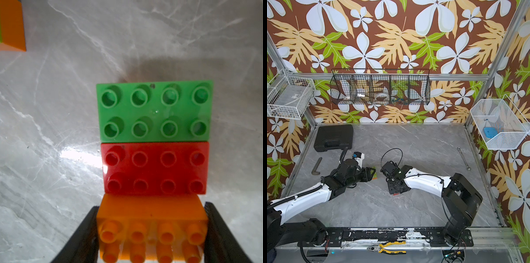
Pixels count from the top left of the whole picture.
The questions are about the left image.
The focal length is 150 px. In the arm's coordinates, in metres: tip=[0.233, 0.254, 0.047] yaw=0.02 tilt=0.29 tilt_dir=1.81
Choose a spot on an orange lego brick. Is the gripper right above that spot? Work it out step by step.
Orange lego brick: pixel (150, 212)
Where the gripper would land: (141, 215)
Offset right in the image ~ 0.005 m
Offset up in the image ~ 0.010 m
Image right, in the arm's axes = (cos(yaw), sin(yaw)) = (cos(0.02), sin(0.02)) = (1.000, 0.020)
Image up, in the arm's axes = (-sin(yaw), cos(yaw)) = (-0.020, 1.000)
Move = offset right * image right + offset up * image up = 0.005 * (1.000, 0.020) + 0.010 * (-0.020, 1.000) = (0.005, 0.010) m
New position = tip + move = (0.233, 0.254) + (0.005, 0.010) = (0.238, 0.264) m
Length of the move = sqrt(0.005**2 + 0.010**2) = 0.011 m
Lined up (within 0.02 m)? 0.011 < 0.02, so yes
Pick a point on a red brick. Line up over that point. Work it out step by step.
Red brick: pixel (155, 168)
Where the gripper would land: (141, 215)
Offset right in the image ~ 0.009 m
Offset up in the image ~ 0.032 m
Image right, in the arm's axes = (cos(yaw), sin(yaw)) = (cos(0.02), sin(0.02)) = (1.000, 0.020)
Image up, in the arm's axes = (-sin(yaw), cos(yaw)) = (-0.020, 1.000)
Move = offset right * image right + offset up * image up = 0.009 * (1.000, 0.020) + 0.032 * (-0.020, 1.000) = (0.008, 0.032) m
New position = tip + move = (0.233, 0.254) + (0.008, 0.032) = (0.241, 0.286) m
Length of the move = sqrt(0.008**2 + 0.032**2) = 0.033 m
Lined up before the move (within 0.02 m)? 0.033 >= 0.02, so no
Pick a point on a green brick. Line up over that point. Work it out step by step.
Green brick: pixel (154, 111)
Where the gripper would land: (141, 215)
Offset right in the image ~ 0.007 m
Offset up in the image ~ 0.063 m
Image right, in the arm's axes = (cos(yaw), sin(yaw)) = (cos(0.02), sin(0.02)) = (1.000, 0.020)
Image up, in the arm's axes = (-sin(yaw), cos(yaw)) = (-0.020, 1.000)
Move = offset right * image right + offset up * image up = 0.007 * (1.000, 0.020) + 0.063 * (-0.020, 1.000) = (0.006, 0.063) m
New position = tip + move = (0.233, 0.254) + (0.006, 0.063) = (0.239, 0.317) m
Length of the move = sqrt(0.006**2 + 0.063**2) = 0.063 m
Lined up before the move (within 0.02 m)? 0.063 >= 0.02, so no
